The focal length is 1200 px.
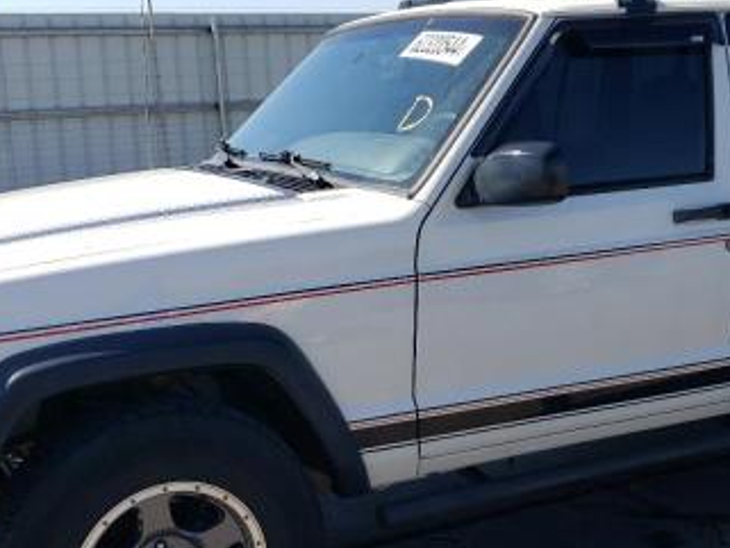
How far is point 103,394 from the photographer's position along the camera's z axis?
3.44 metres

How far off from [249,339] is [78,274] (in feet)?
1.61

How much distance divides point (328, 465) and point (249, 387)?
0.34 m

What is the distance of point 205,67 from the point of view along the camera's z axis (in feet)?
59.6

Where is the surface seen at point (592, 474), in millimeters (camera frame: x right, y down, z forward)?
(783, 689, 4057)

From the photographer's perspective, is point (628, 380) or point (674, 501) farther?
point (674, 501)

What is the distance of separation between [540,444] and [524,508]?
128 centimetres

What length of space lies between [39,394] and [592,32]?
2125 mm

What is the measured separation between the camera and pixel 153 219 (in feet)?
12.1

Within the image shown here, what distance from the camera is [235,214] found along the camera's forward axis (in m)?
3.67

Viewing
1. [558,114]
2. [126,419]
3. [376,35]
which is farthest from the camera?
[376,35]

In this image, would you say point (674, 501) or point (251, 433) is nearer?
point (251, 433)

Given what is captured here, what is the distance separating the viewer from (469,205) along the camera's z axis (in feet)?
12.0

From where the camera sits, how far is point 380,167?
3.90 metres

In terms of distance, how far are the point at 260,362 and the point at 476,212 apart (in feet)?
2.73

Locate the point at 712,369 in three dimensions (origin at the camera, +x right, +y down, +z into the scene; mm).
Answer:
(1246, 342, 4204)

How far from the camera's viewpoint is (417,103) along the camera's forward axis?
159 inches

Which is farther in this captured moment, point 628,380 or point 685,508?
point 685,508

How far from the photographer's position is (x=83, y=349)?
3.23 m

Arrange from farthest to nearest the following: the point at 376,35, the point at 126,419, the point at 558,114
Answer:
the point at 376,35, the point at 558,114, the point at 126,419

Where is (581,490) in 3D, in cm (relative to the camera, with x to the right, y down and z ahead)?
(96, 96, 526)

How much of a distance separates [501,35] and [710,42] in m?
0.82

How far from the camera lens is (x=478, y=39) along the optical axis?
403 centimetres
